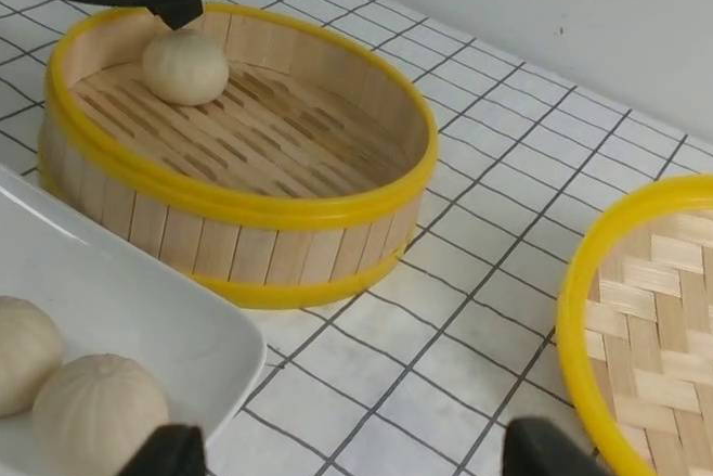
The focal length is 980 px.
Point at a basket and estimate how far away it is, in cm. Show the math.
Pixel: (261, 154)
Opposite edges: (63, 40), (408, 239)
Apparent span = sqrt((408 - 63)^2 + (239 - 40)^2) = 398 px
True span: about 22.3 cm
Depth = focal length * true span / apparent span = 980 * 22.3 / 398 = 54.9 cm
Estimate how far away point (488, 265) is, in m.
0.58
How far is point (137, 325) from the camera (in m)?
0.46
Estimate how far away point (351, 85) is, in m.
0.64
